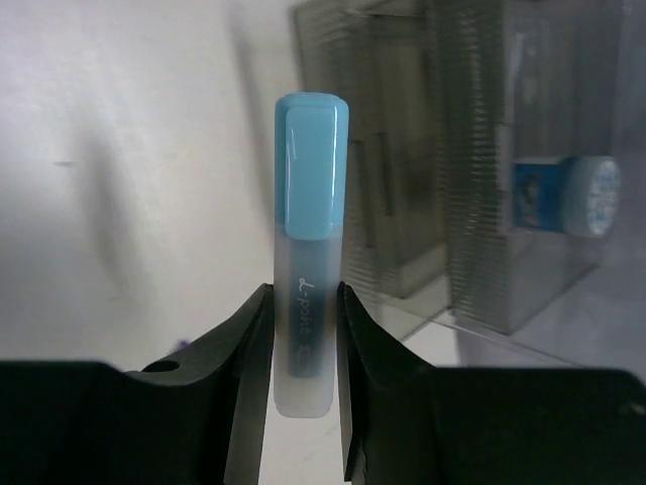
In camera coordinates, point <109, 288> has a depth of 26 cm.
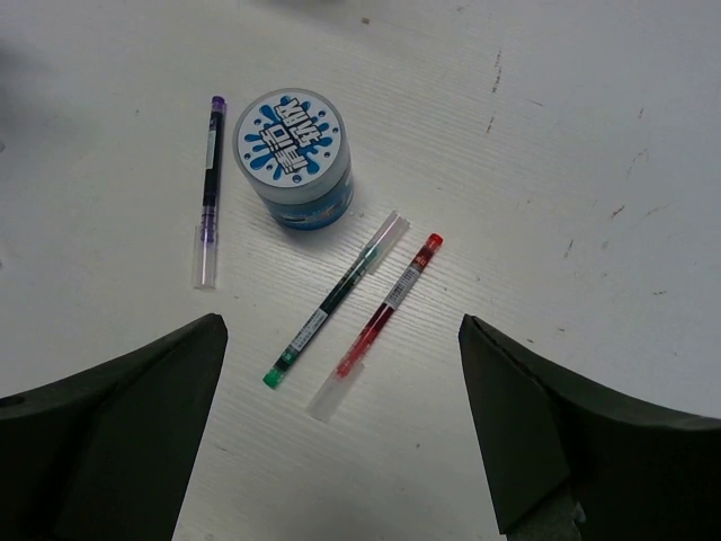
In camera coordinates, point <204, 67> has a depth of 34 cm.
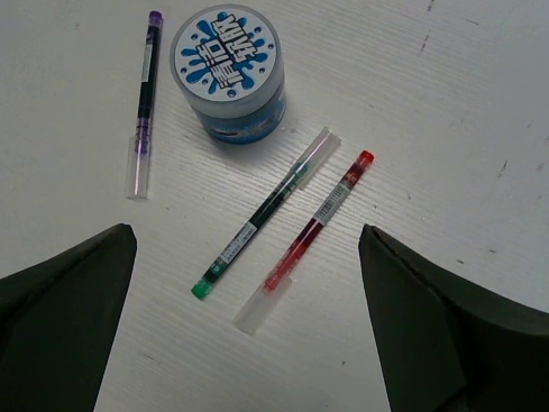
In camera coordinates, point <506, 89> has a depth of 30 cm.
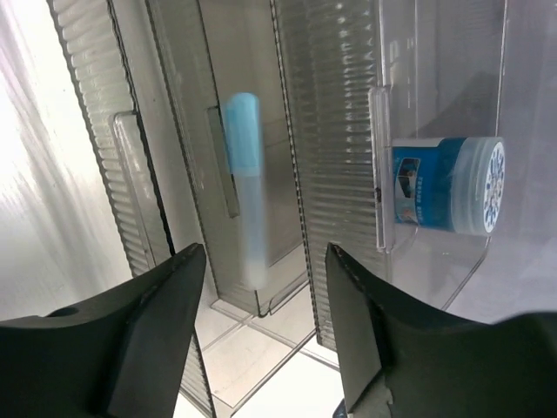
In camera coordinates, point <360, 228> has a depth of 16 cm.
